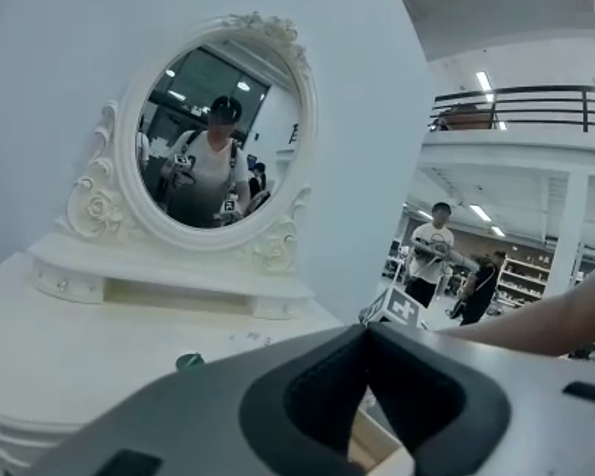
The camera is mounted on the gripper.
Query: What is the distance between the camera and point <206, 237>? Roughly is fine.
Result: 0.6 m
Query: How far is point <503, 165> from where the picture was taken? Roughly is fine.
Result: 1.8 m
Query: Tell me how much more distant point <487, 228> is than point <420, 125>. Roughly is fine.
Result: 2.7 m
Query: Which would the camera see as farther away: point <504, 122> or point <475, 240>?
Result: point <475, 240>
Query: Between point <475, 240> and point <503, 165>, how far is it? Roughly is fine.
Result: 2.9 m
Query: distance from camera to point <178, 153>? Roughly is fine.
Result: 0.6 m
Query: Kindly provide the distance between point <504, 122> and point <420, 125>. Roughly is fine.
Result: 2.4 m
